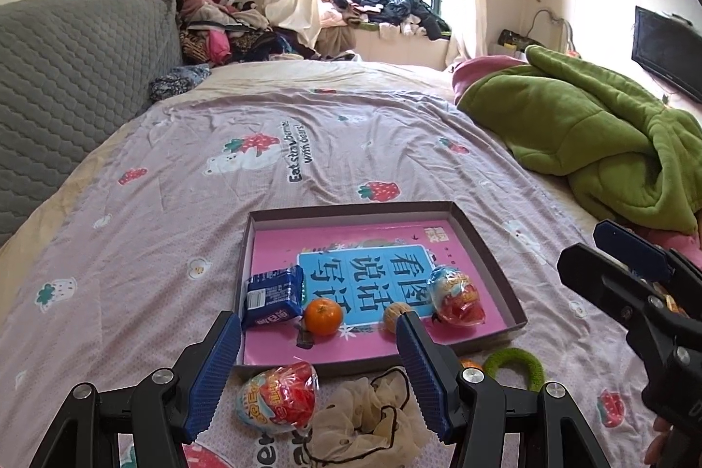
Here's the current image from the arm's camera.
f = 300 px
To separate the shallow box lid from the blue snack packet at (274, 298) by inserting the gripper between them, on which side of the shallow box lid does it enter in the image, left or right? Left
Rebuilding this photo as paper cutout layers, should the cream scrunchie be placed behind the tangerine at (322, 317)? No
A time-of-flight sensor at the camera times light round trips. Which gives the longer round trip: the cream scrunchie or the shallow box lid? The shallow box lid
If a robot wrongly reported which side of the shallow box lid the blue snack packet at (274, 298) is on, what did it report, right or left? Right
